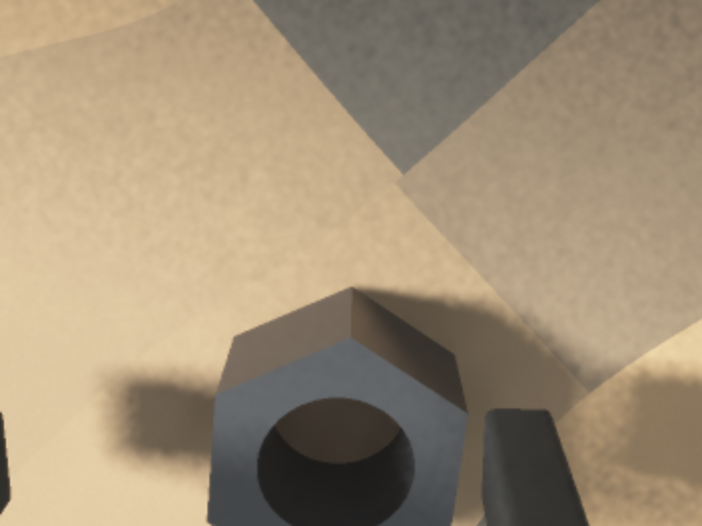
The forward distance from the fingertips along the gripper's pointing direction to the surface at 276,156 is 1.9 centimetres.
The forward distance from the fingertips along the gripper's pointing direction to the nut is 0.9 centimetres.
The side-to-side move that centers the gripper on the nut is 1.3 centimetres right.
